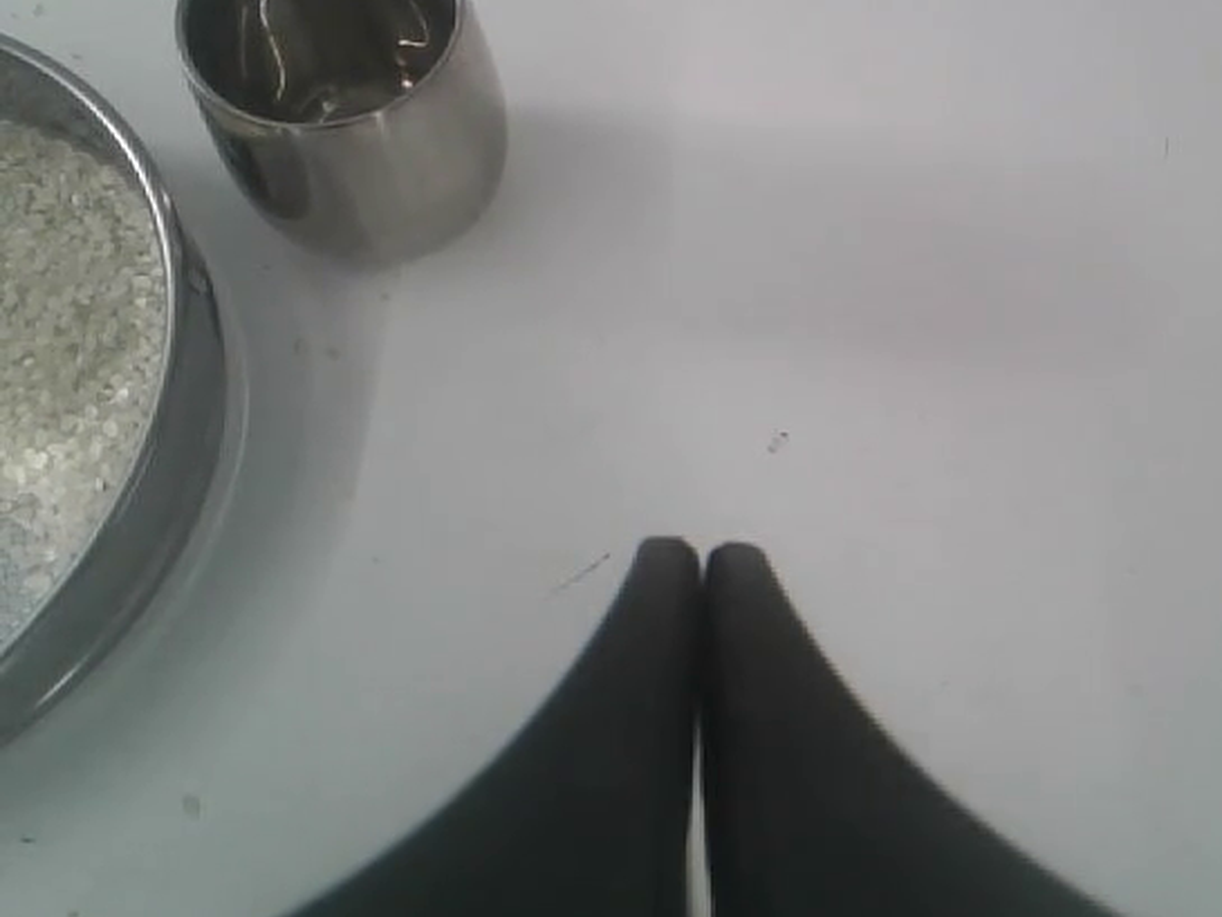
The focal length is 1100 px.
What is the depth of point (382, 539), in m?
0.308
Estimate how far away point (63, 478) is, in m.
0.311
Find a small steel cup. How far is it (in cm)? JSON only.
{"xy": [341, 75], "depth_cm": 34.7}
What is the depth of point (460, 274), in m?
0.346
